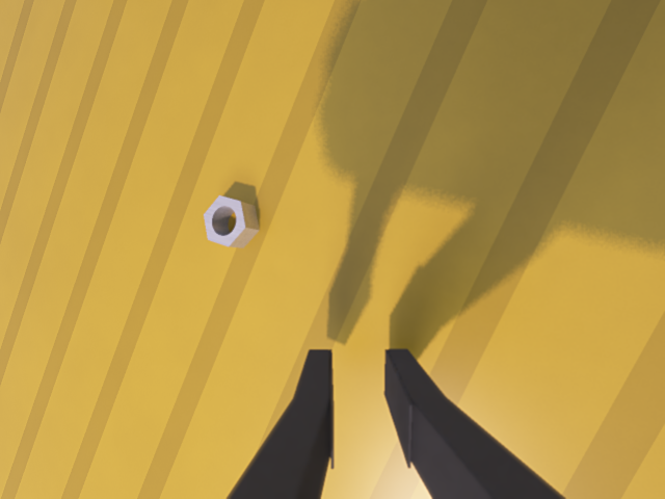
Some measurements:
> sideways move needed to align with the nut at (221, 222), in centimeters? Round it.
Left 6 cm.
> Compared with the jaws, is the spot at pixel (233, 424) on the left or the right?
Left.
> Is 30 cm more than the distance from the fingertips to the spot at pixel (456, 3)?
Yes.
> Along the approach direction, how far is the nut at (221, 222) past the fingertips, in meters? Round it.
0.04 m.
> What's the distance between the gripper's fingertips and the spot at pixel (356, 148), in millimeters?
82 mm.
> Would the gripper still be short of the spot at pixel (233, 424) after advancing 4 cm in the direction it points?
No.
